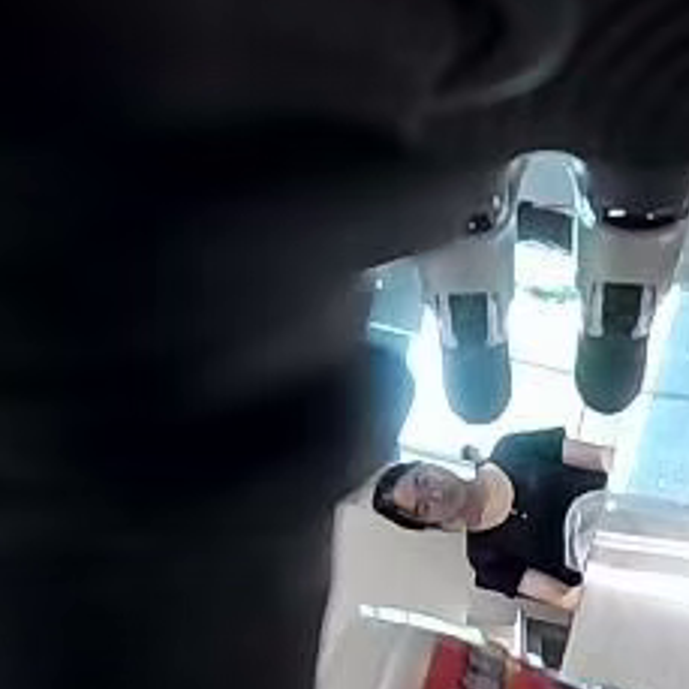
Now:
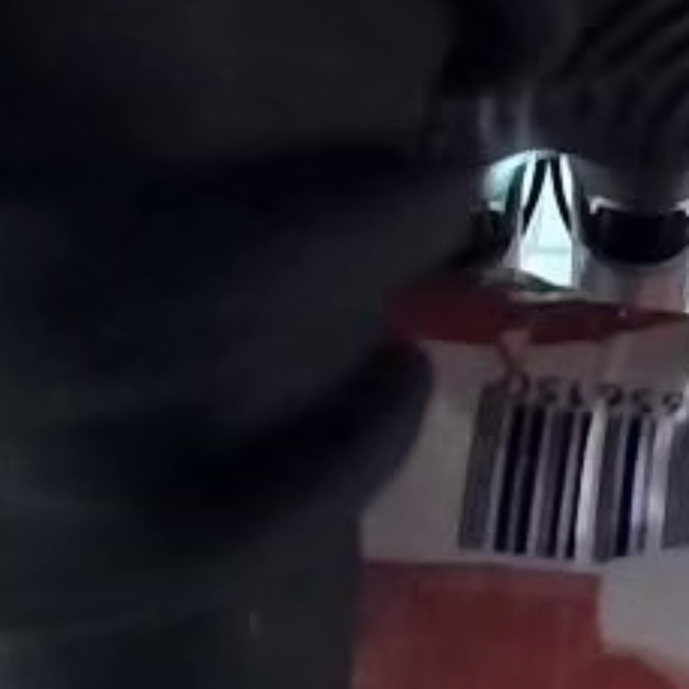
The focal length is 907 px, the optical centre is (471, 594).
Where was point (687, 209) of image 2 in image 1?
on the gripper
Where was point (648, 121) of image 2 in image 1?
on the gripper
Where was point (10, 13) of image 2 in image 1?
on the gripper
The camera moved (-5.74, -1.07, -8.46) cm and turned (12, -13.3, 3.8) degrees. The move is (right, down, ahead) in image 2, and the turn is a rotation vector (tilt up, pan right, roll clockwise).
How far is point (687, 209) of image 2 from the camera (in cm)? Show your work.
Same point in image 1: it moves with the camera, so can't triangulate
Estimated depth: about 10.7 cm
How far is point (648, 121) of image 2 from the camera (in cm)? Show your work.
Same point in image 1: it moves with the camera, so can't triangulate
Estimated depth: about 8.5 cm
